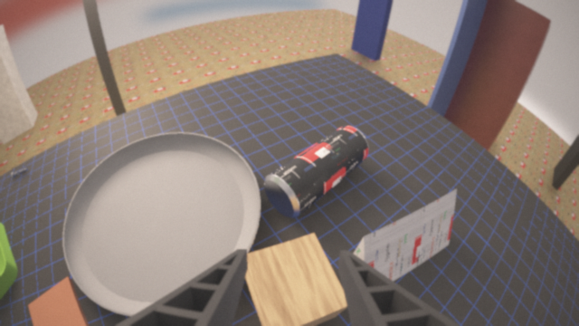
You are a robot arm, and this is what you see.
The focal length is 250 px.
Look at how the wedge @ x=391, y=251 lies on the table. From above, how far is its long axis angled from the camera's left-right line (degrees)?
About 23°.
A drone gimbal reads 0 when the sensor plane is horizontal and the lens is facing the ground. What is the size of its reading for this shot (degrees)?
About 45°.
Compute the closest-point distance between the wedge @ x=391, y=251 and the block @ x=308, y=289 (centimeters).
About 3 cm.
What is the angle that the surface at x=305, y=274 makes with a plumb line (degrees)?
About 90°.
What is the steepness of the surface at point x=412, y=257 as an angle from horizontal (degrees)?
About 59°.
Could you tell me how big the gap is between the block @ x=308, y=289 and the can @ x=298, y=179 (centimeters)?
About 4 cm.
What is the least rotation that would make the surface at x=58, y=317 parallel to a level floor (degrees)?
About 0°.
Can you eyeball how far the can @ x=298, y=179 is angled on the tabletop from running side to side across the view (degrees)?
About 44°.
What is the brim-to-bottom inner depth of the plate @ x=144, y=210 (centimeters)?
About 2 cm.
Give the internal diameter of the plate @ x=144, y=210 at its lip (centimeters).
About 24 cm.
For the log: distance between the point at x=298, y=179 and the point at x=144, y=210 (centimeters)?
About 18 cm.
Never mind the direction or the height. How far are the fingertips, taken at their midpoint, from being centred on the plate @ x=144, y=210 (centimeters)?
About 17 cm.
